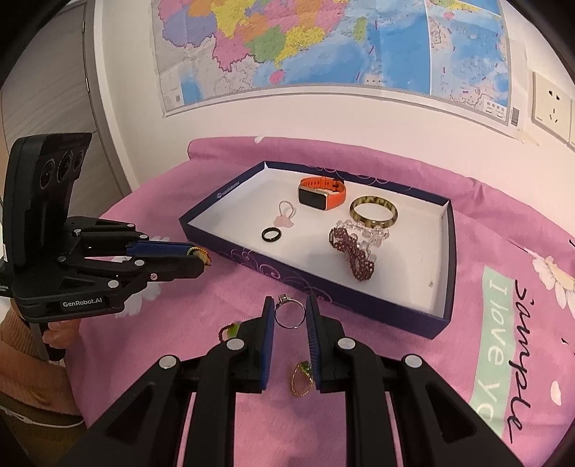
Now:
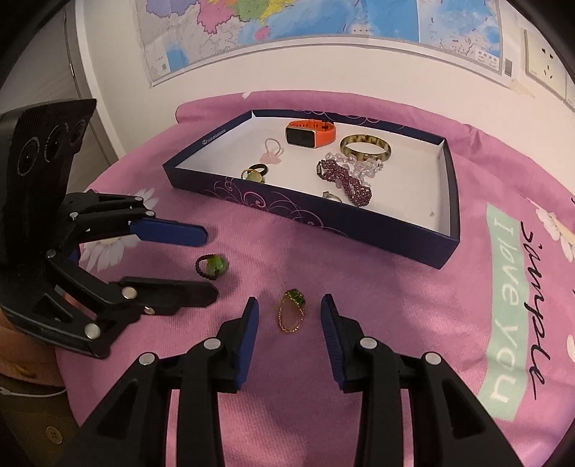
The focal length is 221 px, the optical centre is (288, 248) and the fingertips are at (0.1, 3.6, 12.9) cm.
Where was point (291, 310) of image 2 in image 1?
[302, 378]
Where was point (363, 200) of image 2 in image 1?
[365, 275]
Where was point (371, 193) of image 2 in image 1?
[373, 267]
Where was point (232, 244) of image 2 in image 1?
[249, 312]
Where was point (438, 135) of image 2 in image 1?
[443, 197]
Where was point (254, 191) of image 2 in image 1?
[270, 265]
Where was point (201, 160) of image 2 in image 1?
[216, 215]
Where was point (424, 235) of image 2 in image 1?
[418, 315]
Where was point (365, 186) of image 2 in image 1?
[369, 261]
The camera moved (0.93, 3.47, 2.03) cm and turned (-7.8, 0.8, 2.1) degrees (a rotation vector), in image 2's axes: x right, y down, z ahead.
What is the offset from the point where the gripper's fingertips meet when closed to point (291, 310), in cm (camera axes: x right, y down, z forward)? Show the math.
Match in image 1: (302, 378)
Lens distortion: too large to triangulate
Estimated depth: about 12.9 cm
Right of the camera = (x - centre x) * depth / focal length = (291 - 288) * 12.9 / 221 = 0.2 cm
Down from the camera = (y - centre y) * depth / focal length = (310 - 248) * 12.9 / 221 = 3.6 cm
From the fingertips = (right, down, depth) - fingertips = (0.2, 3.6, 12.9) - (0.1, 3.6, 12.9) = (0.1, 0.0, 0.0) cm
If I closed now, would that point be between the fingertips? yes
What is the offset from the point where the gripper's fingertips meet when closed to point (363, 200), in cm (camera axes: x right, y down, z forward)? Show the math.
Match in image 1: (365, 275)
Lens distortion: too large to triangulate
Estimated depth: about 17.1 cm
Right of the camera: about 6.1 cm
Down from the camera: about -3.9 cm
From the fingertips = (right, down, depth) - fingertips = (6.1, -3.9, 17.1) - (0.1, 3.6, 12.9) = (6.0, -7.5, 4.2) cm
If I closed now, would that point be between the fingertips? no
